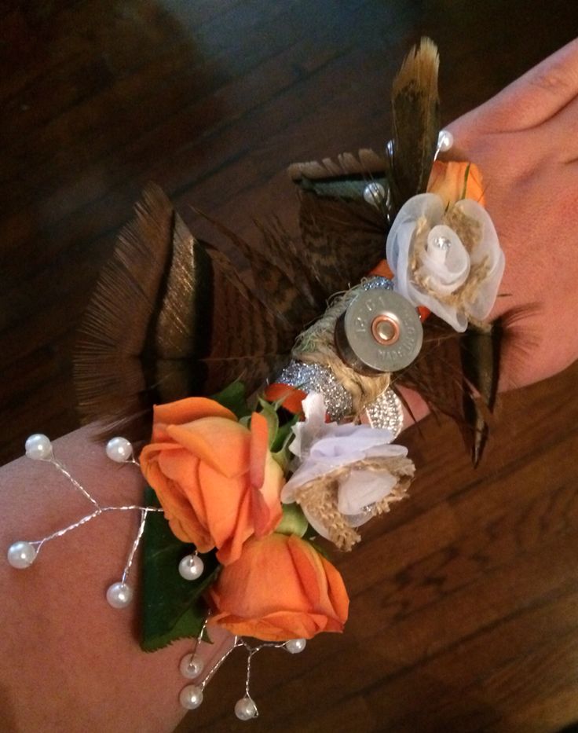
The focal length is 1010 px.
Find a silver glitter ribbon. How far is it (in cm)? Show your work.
Pixel: (337, 392)
Edges: (296, 361), (395, 434)
Size in the image = sqrt((395 - 296)^2 + (434 - 361)^2) = 123 px
Actual size: about 3.6 cm
Depth = focal length * actual size / size in the image = 1010 * 3.6 / 123 = 29.6 cm
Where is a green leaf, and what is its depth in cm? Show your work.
Pixel: (169, 586)
Edges: (151, 489), (175, 639)
Size in the image = sqrt((175 - 151)^2 + (639 - 489)^2) = 152 px
Actual size: about 4.1 cm
Depth = focal length * actual size / size in the image = 1010 * 4.1 / 152 = 27.2 cm
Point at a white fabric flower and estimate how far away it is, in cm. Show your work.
Pixel: (339, 453)
Edges: (303, 400), (372, 503)
Size in the image = sqrt((372 - 303)^2 + (503 - 400)^2) = 124 px
Actual size: about 3.1 cm
Depth = focal length * actual size / size in the image = 1010 * 3.1 / 124 = 25.2 cm
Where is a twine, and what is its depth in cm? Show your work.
Pixel: (329, 357)
Edges: (320, 318), (365, 406)
Size in the image = sqrt((365 - 320)^2 + (406 - 318)^2) = 99 px
Actual size: about 2.9 cm
Depth = focal length * actual size / size in the image = 1010 * 2.9 / 99 = 29.6 cm
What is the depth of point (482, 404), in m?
0.313
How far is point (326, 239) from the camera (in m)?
0.313
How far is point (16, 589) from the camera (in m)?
0.267
